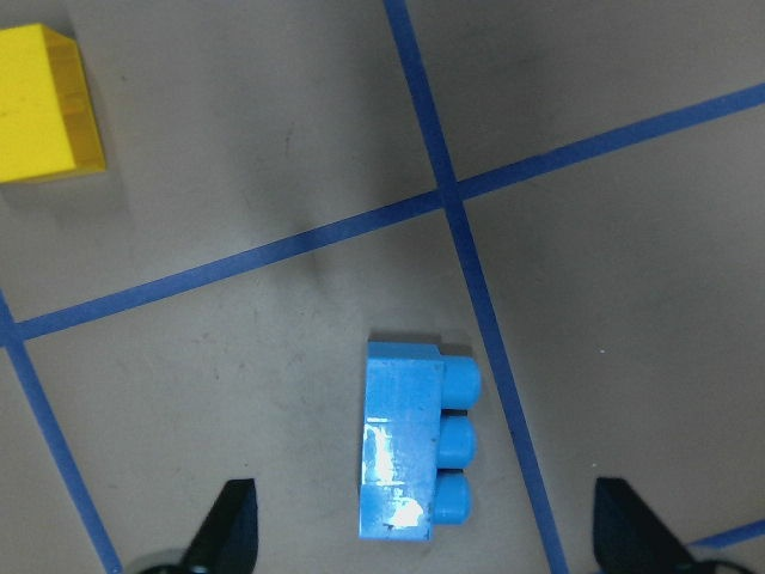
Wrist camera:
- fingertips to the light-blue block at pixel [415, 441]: 11 cm
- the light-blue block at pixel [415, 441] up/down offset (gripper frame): 3 cm down
